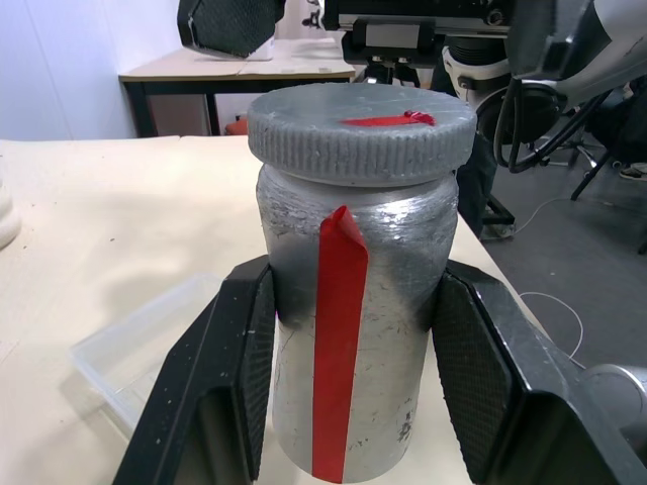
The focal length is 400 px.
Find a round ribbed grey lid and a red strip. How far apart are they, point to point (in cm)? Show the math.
Round ribbed grey lid: pixel (299, 133), depth ~ 6.6 cm
Red strip: pixel (342, 248), depth ~ 7.3 cm
Offset across the image ~ 2.0 cm
Depth offset = 7.3 - 6.6 = 0.7 cm
Distance = sqrt(offset across the image**2 + depth offset**2) = sqrt(2.0**2 + 0.7**2) = 2.1 cm
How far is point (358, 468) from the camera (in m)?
0.100
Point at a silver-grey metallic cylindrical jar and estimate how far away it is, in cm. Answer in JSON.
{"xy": [334, 147], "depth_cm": 6.5}
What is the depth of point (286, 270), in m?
0.082
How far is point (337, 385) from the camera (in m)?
0.088
